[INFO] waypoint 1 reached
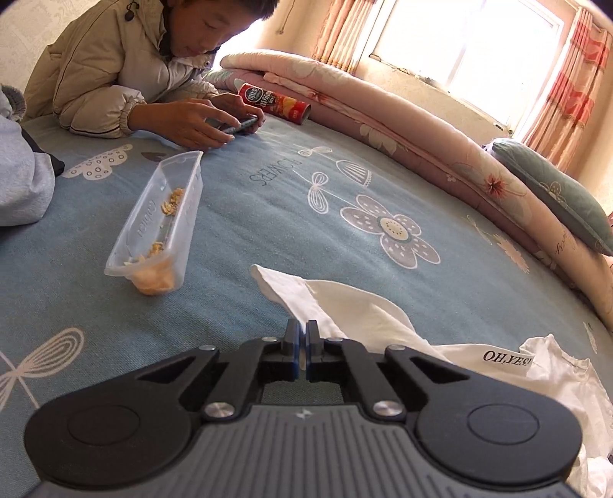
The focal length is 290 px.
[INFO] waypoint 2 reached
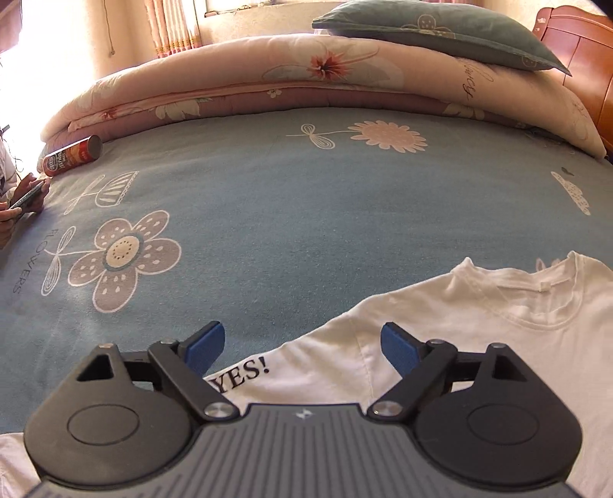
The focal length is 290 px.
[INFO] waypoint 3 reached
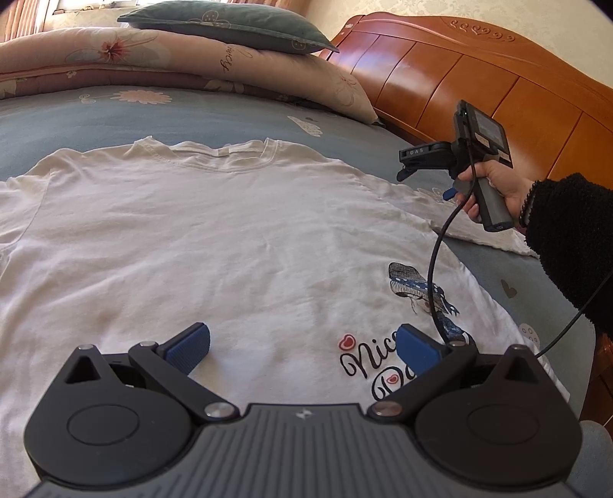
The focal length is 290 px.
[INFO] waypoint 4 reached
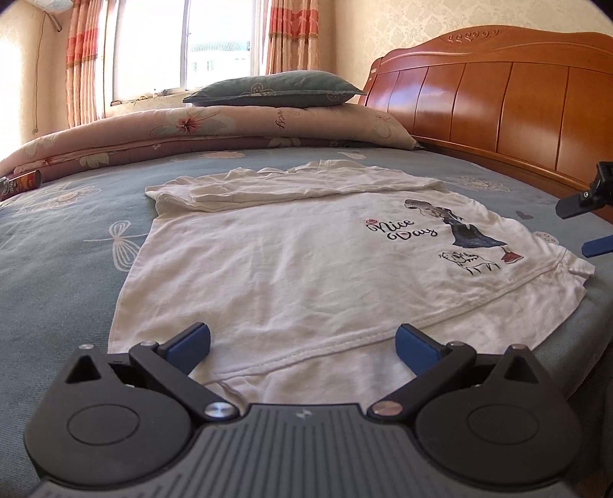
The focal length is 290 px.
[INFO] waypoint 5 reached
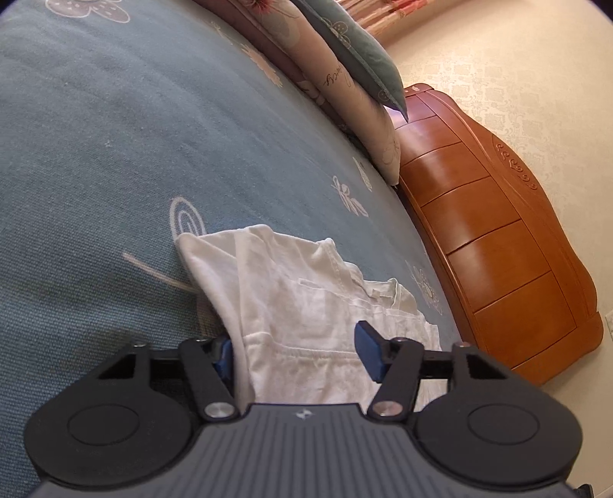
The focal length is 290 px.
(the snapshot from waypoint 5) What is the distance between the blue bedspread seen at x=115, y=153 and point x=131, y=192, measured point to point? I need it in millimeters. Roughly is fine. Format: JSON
{"estimate_mm": 29}

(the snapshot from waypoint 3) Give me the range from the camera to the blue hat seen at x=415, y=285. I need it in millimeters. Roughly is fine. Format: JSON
{"estimate_mm": 253}

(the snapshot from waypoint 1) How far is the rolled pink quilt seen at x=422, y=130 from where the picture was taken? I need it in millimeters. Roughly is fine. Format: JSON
{"estimate_mm": 740}

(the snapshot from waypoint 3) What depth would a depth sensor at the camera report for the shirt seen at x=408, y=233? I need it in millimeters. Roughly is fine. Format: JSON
{"estimate_mm": 332}

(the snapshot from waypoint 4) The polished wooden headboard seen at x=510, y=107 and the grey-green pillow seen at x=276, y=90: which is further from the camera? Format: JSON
{"estimate": "grey-green pillow"}

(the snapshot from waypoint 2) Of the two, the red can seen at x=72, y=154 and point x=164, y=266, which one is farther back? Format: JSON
{"estimate": "red can seen at x=72, y=154"}

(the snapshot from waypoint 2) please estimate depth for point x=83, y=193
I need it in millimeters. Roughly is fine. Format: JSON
{"estimate_mm": 430}

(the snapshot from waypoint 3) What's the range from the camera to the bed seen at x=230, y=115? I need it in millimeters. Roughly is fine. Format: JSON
{"estimate_mm": 518}

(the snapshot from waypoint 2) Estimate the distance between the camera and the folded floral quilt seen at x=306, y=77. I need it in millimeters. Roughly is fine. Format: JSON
{"estimate_mm": 537}

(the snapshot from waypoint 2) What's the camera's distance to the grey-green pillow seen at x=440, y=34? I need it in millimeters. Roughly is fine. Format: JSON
{"estimate_mm": 489}

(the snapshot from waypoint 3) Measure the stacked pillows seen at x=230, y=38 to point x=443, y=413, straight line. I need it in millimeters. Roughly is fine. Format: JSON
{"estimate_mm": 976}

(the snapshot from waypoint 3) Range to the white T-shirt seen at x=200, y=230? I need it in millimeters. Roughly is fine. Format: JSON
{"estimate_mm": 223}

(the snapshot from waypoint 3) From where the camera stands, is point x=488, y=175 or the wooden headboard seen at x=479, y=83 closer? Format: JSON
{"estimate": "point x=488, y=175"}

